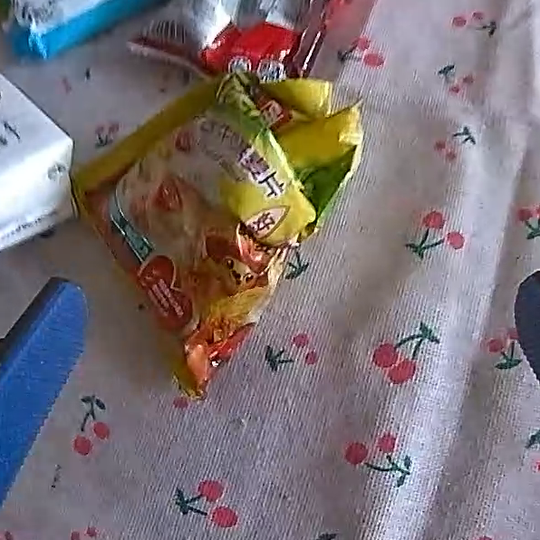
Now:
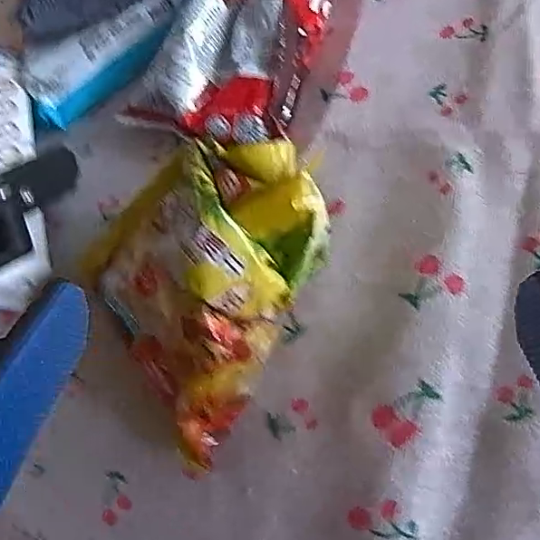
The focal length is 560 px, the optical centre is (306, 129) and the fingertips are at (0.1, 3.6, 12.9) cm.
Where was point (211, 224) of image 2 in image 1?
[257, 145]
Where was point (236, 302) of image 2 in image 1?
[269, 224]
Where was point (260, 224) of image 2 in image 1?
[298, 153]
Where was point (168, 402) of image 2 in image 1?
[174, 325]
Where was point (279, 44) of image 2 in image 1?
[308, 1]
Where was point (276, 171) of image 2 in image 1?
[319, 106]
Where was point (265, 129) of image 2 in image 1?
[285, 75]
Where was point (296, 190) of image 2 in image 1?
[344, 124]
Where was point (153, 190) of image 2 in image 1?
[174, 114]
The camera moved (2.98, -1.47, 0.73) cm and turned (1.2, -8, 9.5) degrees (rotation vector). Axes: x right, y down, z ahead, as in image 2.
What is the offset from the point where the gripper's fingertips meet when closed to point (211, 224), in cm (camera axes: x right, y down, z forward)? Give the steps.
Same point in image 1: (257, 145)
Lens distortion: small
Corrected for the turn = (257, 145) rotated by (-1.2, 8, -9.5) degrees = (339, 158)
Parallax in x = 339 - 211 = 128 px
Pixels from centre = 339 - 306 = 33 px
Depth = (focal length · move right - pixels from centre · move ahead) / parallax = (560 · 2.98 - 33 · 0.73) / 128 = (1668.8 - 24.09) / 128 = 1644.71 / 128 = 12.8 cm
Right of the camera = (x - centre x) · depth / focal length = (211 - 306) · 12.8 / 560 = -2.2 cm
Down from the camera = (y - centre y) · depth / focal length = (224 - 129) · 12.8 / 560 = 2.2 cm
From the fingertips = (right, down, depth) - fingertips = (-2.2, 2.2, 12.8) - (0.1, 3.6, 12.9) = (-2.3, -1.4, -0.1) cm
Would closing now pinch that exact spot? maybe
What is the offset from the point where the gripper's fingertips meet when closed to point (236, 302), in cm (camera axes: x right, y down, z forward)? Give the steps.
Same point in image 1: (269, 224)
Lens distortion: small
Corrected for the turn = (269, 224) rotated by (-1.2, 8, -9.5) degrees = (364, 235)
Parallax in x = 364 - 236 = 128 px
Pixels from centre = 364 - 306 = 58 px
Depth = (focal length · move right - pixels from centre · move ahead) / parallax = (560 · 2.98 - 58 · 0.73) / 128 = (1668.8 - 42.34) / 128 = 1626.46 / 128 = 12.7 cm
Right of the camera ≈ -1.6 cm
Down from the camera ≈ 4.1 cm
From the fingertips = (right, down, depth) - fingertips = (-1.6, 4.1, 12.7) - (0.1, 3.6, 12.9) = (-1.7, 0.5, -0.2) cm
Would closing now pinch that exact spot? yes
